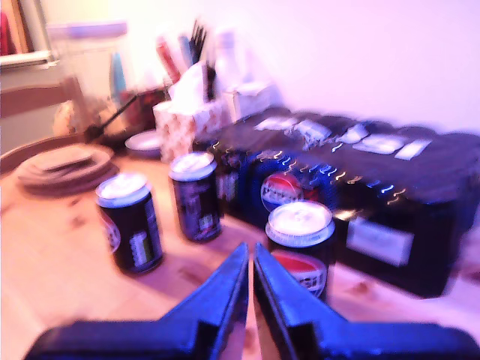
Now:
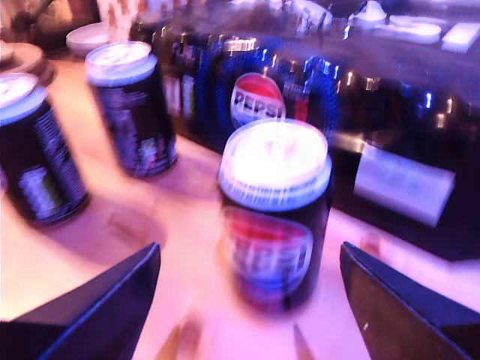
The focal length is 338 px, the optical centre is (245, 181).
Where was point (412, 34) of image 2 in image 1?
[376, 147]
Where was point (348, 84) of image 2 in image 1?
[337, 180]
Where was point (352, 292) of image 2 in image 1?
on the gripper
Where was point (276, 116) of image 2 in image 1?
[297, 199]
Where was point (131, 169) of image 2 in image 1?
[193, 235]
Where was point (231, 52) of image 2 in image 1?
[263, 159]
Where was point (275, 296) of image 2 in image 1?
hidden
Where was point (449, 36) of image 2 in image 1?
[403, 149]
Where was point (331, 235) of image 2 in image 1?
[338, 278]
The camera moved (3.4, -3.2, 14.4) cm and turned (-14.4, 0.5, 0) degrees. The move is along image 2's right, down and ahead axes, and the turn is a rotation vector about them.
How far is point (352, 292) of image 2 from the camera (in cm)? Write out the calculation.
Same point in image 1: it moves with the camera, so can't triangulate
Depth by eye ≈ 11.8 cm
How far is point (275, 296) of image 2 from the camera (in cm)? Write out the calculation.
Same point in image 1: hidden, so can't triangulate
Depth by eye ≈ 21.5 cm
